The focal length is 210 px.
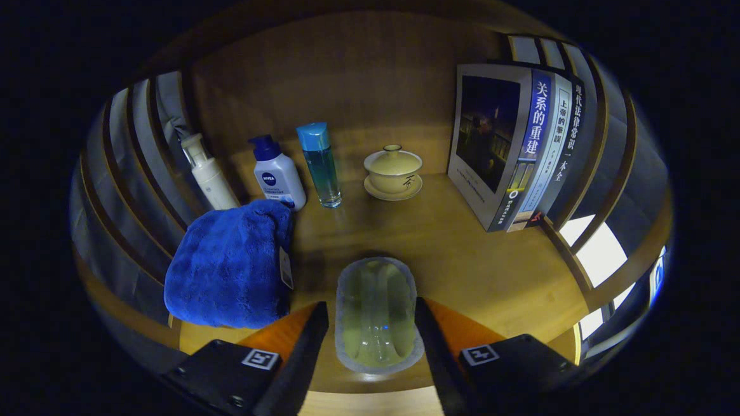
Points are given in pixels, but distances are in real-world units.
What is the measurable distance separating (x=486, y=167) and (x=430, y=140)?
0.432 feet

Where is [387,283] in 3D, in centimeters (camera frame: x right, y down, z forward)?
(1.5, 7.7, 17.3)

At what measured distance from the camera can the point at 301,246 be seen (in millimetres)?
276

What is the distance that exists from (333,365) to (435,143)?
1.304 feet

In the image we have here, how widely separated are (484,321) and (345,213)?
258mm

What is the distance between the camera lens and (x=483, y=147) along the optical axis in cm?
23.8

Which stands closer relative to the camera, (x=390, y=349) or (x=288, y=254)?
(x=390, y=349)

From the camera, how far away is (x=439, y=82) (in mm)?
262

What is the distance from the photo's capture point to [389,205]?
33.0 centimetres

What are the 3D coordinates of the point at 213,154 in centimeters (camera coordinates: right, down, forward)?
(-31.2, -13.2, 31.8)

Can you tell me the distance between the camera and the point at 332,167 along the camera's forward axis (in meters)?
0.304

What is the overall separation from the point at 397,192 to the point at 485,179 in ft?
0.431

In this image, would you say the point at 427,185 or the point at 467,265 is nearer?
the point at 467,265

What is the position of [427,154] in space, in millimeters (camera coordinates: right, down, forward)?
(105, -115, 360)

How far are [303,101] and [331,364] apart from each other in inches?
15.74

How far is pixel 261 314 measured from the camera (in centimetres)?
14.7

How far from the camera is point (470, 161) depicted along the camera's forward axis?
279 millimetres

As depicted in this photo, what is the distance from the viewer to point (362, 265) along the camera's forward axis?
0.192m

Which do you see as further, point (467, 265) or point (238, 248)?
point (467, 265)

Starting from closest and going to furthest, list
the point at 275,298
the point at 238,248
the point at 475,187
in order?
the point at 275,298
the point at 238,248
the point at 475,187

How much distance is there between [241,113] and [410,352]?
17.32 inches

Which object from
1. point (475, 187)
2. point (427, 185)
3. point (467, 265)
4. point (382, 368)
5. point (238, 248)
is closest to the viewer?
point (382, 368)

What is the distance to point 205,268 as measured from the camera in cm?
17.2
